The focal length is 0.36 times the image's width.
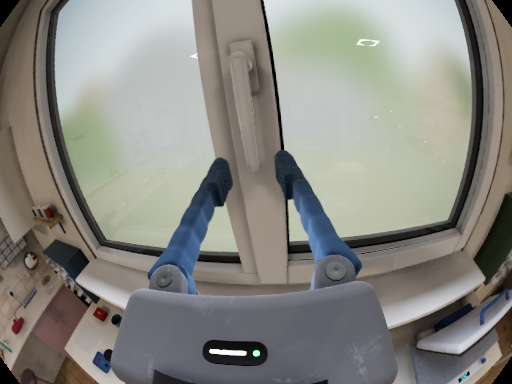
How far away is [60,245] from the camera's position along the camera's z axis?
52.4 cm

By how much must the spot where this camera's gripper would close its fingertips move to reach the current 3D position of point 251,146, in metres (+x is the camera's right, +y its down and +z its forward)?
(-0.002, -0.025, 0.010)

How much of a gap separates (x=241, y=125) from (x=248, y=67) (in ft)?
0.22

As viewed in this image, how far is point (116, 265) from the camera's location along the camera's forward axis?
488 mm

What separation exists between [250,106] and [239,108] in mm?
11

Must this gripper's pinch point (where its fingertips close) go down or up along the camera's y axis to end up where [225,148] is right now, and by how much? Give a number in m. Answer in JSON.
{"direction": "up", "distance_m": 0.042}

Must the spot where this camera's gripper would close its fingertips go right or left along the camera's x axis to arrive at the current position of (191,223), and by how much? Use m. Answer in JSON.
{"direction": "left", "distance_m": 0.037}

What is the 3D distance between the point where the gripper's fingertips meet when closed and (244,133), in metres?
0.04

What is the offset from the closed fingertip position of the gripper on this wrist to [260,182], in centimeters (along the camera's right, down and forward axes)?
(0.9, 0.8, 8.1)

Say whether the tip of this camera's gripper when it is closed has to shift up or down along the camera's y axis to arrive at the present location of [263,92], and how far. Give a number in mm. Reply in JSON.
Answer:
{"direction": "up", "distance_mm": 99}

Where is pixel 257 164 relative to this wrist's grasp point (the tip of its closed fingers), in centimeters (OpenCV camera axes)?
(0.5, -0.8, 2.1)

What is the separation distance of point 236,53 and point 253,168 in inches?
4.89

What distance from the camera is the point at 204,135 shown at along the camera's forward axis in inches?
12.83

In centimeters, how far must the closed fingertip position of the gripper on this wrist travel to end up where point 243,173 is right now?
7.9

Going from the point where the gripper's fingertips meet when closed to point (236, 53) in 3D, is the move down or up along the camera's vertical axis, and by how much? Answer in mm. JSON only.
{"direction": "up", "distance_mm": 115}

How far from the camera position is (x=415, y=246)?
29.1 centimetres

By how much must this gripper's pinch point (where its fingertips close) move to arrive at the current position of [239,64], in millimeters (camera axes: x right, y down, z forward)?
(-13, -100, -30)

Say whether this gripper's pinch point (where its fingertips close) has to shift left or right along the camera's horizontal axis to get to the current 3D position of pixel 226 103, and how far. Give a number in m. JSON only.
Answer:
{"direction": "left", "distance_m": 0.038}

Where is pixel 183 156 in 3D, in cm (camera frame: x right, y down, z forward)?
(-14.8, -7.3, 35.1)

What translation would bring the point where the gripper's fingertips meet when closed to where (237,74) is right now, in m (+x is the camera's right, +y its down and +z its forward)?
(-0.015, -0.090, -0.026)
